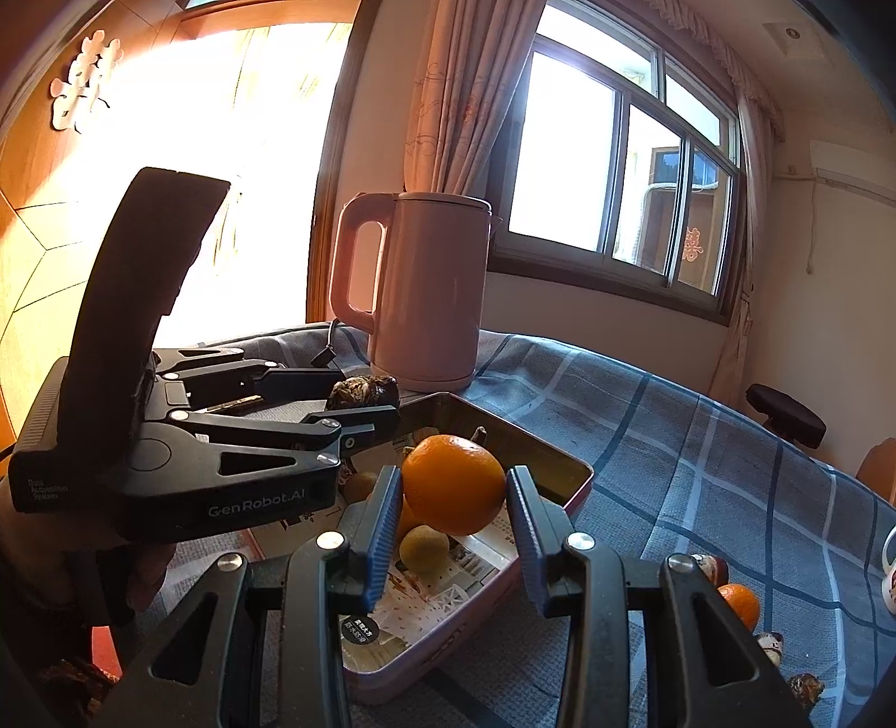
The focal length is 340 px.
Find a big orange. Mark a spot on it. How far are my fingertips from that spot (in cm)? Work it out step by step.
Where the fingertips would meet: pixel (455, 480), depth ~ 12.9 cm
Big orange: pixel (452, 481), depth ~ 11.2 cm
Forward = object depth - fingertip depth = 11.2 - 12.9 = -1.7 cm
Right of the fingertips ~ -0.1 cm
Down from the fingertips ~ -0.5 cm
Straight-line distance = sqrt(forward**2 + right**2 + down**2) = sqrt((-1.7)**2 + (-0.1)**2 + (-0.5)**2) = 1.8 cm
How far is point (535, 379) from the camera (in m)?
0.428
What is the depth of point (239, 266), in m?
0.922
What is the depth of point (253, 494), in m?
0.084
